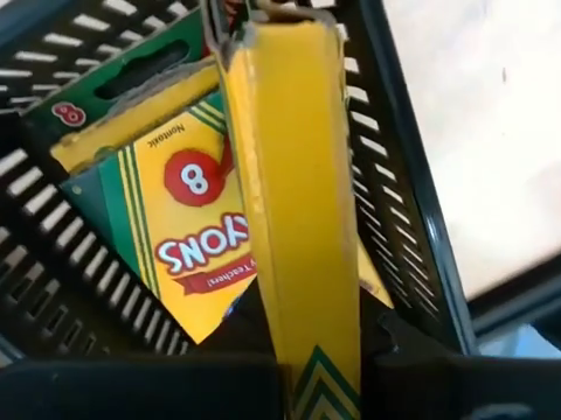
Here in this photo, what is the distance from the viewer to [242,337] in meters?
0.064

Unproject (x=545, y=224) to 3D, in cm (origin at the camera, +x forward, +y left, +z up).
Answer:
(16.3, -11.0, -0.6)

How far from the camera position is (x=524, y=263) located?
0.172 meters

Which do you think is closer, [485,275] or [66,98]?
[66,98]

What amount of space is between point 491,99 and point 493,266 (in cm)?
7.7

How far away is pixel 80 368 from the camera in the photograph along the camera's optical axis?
3.5 centimetres

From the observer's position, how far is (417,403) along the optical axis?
0.145 ft

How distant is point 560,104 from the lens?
136 millimetres

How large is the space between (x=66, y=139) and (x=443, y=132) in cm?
13.1

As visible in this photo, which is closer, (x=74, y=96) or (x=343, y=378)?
(x=343, y=378)

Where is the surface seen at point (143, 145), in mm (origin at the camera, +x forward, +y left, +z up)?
(128, 47, 22)

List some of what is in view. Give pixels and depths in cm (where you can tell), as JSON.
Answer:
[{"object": "black mesh tray", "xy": [13, 210]}, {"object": "yellow crayon box", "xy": [298, 198], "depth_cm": 5.1}]

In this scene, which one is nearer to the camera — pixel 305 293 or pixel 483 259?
pixel 305 293

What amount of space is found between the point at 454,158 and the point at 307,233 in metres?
0.110

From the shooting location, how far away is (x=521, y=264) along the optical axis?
0.566 ft

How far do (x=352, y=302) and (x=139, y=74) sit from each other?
101 millimetres

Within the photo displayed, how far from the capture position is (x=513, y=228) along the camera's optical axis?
6.36 inches

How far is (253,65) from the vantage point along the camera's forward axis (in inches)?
1.81
